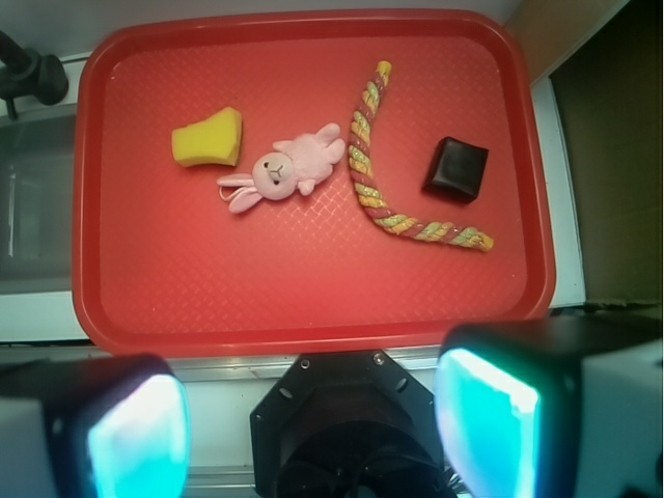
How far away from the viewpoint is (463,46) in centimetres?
33.1

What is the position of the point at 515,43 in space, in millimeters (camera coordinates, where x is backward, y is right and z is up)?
(-316, 197, 208)

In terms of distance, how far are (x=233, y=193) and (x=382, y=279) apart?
0.155 m

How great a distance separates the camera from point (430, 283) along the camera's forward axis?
0.309 meters

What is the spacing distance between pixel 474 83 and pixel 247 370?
0.354m

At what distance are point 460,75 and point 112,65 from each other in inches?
13.55

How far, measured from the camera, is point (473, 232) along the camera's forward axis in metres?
0.305

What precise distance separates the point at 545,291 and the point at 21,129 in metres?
0.538

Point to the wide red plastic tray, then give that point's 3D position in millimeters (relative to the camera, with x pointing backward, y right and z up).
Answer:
(115, 300), at (-303, -181, -42)

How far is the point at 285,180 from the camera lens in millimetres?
300

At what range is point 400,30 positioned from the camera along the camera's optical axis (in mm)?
327

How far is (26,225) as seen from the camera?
1.055 feet

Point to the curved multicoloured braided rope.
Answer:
[361, 166]

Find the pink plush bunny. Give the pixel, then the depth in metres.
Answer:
[286, 173], 0.298 metres

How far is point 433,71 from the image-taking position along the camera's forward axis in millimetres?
329

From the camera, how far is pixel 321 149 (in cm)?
30.3

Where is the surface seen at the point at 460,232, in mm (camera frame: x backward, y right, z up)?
(-306, 131, 19)
